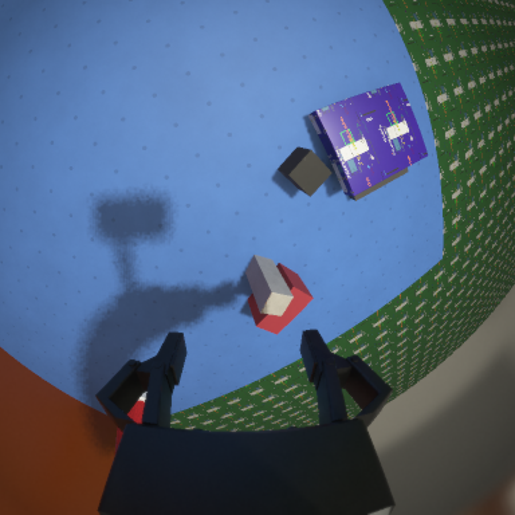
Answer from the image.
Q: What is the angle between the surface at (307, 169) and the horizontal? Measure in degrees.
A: Roughly 0°.
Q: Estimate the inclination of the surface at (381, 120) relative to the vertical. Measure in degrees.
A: Roughly 77°.
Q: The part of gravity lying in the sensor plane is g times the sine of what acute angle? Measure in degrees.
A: Roughly 33°.
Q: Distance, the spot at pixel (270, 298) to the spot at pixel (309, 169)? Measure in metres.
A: Roughly 0.123 metres.
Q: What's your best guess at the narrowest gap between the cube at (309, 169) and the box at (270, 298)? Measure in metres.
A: Roughly 0.087 metres.
